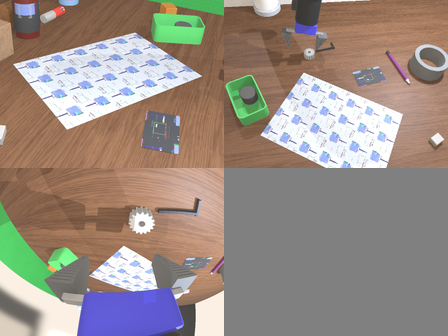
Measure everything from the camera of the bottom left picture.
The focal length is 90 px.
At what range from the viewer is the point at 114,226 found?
139 mm

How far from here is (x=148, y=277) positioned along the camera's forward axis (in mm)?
254

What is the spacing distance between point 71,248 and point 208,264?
359mm

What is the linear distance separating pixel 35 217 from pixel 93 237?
142mm

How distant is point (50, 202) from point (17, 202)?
4.51 inches

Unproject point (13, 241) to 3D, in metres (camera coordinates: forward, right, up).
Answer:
(0.240, -0.420, 0.044)

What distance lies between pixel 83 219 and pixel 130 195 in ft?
0.262

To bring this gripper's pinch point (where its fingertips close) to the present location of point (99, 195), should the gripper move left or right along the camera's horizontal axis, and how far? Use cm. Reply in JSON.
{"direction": "left", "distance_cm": 2.7}

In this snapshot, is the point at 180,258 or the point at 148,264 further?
the point at 148,264

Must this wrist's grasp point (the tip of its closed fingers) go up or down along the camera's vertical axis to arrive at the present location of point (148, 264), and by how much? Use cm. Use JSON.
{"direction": "down", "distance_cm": 2.0}

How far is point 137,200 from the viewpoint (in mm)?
100

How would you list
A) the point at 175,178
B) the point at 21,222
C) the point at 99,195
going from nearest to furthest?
the point at 175,178 < the point at 99,195 < the point at 21,222

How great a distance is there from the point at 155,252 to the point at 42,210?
227 mm

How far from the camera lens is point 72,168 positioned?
7.5 centimetres

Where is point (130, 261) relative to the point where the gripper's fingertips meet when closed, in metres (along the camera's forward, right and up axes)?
(0.104, 0.030, -0.012)

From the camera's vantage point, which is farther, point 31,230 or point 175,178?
point 31,230

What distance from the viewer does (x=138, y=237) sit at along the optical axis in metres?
0.148

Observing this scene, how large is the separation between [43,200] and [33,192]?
2.6 cm

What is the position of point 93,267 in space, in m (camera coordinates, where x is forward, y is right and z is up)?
(0.263, -0.052, -0.044)

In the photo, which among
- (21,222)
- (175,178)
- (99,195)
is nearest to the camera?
(175,178)

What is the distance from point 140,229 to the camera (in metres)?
0.114

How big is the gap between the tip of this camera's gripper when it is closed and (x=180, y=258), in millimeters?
149

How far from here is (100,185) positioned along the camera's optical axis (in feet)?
0.302

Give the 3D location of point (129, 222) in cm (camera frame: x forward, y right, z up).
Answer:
(11.0, 2.1, 3.5)

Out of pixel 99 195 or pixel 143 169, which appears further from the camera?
pixel 99 195

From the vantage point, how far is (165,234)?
0.130 m

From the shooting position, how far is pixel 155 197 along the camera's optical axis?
0.091m
